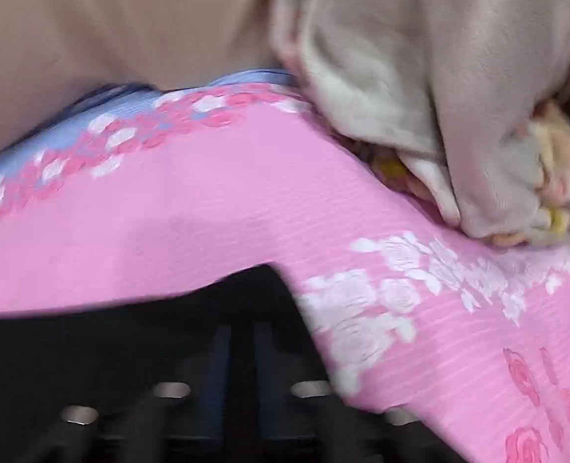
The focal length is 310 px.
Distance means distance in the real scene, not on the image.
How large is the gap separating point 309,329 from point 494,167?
0.488 ft

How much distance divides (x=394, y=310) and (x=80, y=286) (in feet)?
0.590

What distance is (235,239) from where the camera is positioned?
0.168 metres

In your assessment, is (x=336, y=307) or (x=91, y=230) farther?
(x=91, y=230)

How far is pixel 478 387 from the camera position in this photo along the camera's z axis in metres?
0.097

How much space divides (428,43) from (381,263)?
0.154 meters

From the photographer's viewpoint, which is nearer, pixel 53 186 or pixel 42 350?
pixel 42 350

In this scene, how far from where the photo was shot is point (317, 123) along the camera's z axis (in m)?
0.240

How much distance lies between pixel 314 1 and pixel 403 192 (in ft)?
0.538

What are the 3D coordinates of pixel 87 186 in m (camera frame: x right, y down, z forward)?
(-0.178, -0.045, 0.234)

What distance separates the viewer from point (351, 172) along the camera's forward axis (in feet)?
0.652

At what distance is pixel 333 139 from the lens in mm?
226

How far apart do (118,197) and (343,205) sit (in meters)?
0.168

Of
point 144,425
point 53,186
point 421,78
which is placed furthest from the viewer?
point 53,186

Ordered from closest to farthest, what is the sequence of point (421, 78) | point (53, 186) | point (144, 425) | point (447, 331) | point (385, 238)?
point (144, 425), point (447, 331), point (385, 238), point (421, 78), point (53, 186)

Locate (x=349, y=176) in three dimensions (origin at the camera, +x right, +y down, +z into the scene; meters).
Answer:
(0.042, -0.036, 0.195)

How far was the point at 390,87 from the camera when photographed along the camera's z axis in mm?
197

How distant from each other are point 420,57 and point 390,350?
0.639ft

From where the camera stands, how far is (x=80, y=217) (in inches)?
8.13

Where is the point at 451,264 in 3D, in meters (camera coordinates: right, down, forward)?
(0.097, 0.017, 0.157)

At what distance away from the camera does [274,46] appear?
0.818 ft

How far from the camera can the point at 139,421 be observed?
0.202ft

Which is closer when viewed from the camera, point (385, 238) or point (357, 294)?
point (357, 294)
